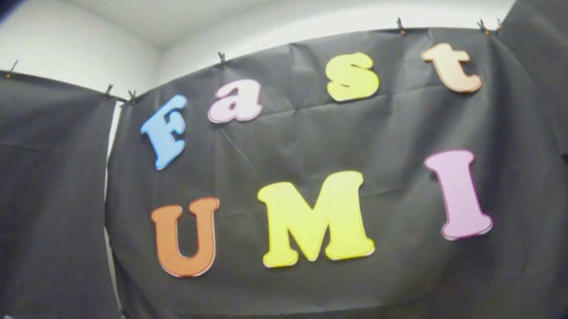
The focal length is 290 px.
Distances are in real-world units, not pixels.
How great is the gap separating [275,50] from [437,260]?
3.734 ft

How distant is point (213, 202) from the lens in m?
0.960

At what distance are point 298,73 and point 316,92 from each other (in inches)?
5.71

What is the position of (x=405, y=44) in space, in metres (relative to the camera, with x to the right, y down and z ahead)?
(0.464, -0.581, 1.011)

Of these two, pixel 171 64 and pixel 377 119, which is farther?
pixel 171 64

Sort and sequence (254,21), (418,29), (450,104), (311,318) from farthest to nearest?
(254,21), (418,29), (450,104), (311,318)

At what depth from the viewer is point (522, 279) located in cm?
52.8

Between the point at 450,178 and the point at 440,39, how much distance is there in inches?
28.57

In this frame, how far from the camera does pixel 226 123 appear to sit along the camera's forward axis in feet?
3.572

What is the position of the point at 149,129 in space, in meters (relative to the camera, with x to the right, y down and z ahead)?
(-0.593, -0.179, 1.136)

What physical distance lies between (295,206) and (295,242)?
0.416 feet

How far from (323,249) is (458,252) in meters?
0.406

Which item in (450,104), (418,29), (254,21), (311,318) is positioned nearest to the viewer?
(311,318)

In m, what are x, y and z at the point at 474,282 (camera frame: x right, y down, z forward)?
(0.544, 0.379, 0.589)

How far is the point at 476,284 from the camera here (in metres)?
0.584

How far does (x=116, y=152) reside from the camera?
1133mm

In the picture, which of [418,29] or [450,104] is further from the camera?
[418,29]

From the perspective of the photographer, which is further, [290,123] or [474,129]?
[290,123]

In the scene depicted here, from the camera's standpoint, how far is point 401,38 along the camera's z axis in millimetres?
1028

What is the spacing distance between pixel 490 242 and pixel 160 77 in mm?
2111

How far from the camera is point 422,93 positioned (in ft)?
2.877

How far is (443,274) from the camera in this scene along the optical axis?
2.061 feet

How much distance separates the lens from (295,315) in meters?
0.712
